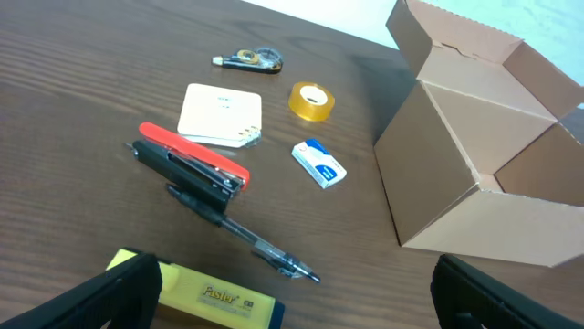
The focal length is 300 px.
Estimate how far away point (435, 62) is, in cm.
34.4
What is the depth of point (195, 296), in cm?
18.8
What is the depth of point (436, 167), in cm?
24.9
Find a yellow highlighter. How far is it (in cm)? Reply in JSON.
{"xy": [197, 293], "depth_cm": 18.9}
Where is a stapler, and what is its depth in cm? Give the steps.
Position in the image: (212, 177)
Edges: (139, 131), (237, 193)
Size in pixels = √((237 − 139)² + (193 − 131)²) = 116 px
Real size ≈ 9.7 cm
Distance = focal length × real size / size in pixels = 300 × 9.7 / 116 = 25.1 cm
